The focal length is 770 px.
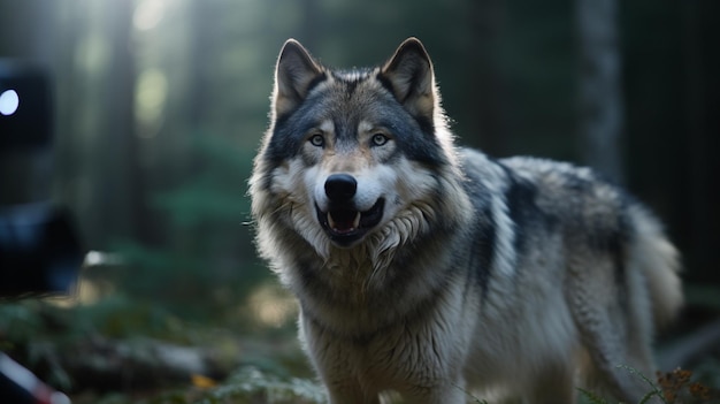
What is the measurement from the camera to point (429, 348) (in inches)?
168

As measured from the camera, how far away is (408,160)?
13.8 ft

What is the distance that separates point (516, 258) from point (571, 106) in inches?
697

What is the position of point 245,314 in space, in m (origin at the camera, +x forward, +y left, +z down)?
(11.47, 1.70, 1.68)

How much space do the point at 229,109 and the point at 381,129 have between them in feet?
100

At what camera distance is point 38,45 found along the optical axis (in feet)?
17.7

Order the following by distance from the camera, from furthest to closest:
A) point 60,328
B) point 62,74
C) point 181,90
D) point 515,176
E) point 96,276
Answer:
point 181,90
point 62,74
point 96,276
point 60,328
point 515,176

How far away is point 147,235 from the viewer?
1917 centimetres

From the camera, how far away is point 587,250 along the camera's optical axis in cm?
559

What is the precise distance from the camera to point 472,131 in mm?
21344

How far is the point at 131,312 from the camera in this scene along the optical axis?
8.12m

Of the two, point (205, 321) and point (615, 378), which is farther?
point (205, 321)

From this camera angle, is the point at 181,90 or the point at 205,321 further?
the point at 181,90

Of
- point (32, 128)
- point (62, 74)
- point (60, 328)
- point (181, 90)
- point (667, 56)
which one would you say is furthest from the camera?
point (181, 90)

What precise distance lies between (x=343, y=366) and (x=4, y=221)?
3311mm

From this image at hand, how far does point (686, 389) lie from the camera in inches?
209

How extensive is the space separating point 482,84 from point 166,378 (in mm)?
11326

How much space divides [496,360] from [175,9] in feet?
125

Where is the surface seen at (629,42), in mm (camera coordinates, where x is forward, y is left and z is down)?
(20531, -7180, -4256)

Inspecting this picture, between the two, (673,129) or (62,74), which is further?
(62,74)

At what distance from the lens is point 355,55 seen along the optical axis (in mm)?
24531

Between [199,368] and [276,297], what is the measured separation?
4766 millimetres

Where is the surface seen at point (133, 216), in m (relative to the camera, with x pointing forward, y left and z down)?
(19.39, 5.68, 0.38)
